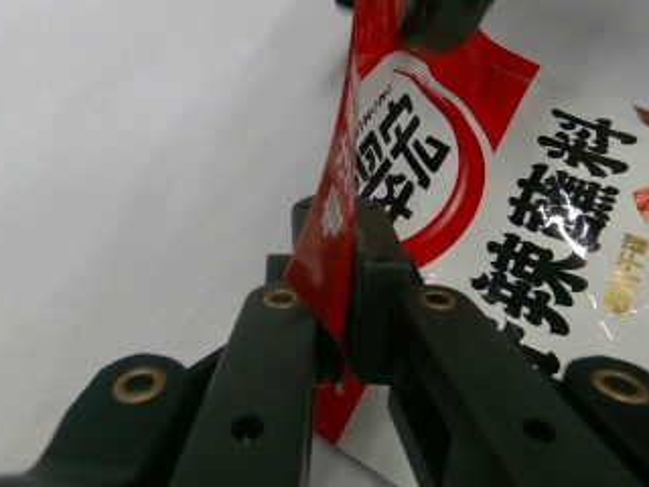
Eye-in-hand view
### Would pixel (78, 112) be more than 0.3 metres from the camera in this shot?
No

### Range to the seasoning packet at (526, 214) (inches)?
The depth is 5.3 inches.

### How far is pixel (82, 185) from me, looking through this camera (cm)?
13.5 centimetres or so.

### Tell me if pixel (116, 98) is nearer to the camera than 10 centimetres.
No

